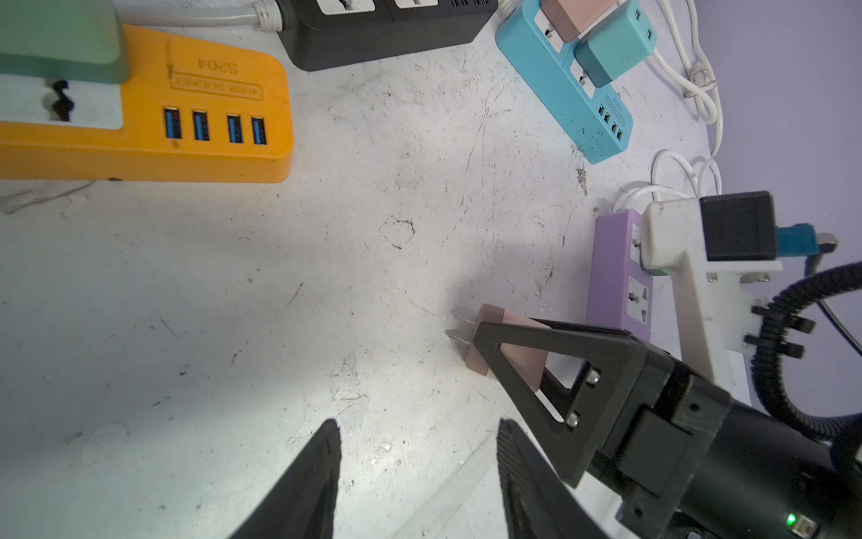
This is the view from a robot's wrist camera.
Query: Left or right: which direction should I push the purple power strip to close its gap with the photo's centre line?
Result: left
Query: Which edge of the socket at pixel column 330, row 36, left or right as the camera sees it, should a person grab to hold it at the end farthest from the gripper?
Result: left
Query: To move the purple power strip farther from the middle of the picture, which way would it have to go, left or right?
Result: right
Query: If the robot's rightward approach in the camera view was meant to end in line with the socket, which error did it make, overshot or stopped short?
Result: overshot
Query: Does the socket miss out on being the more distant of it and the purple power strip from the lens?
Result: yes
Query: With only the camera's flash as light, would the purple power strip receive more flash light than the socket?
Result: no
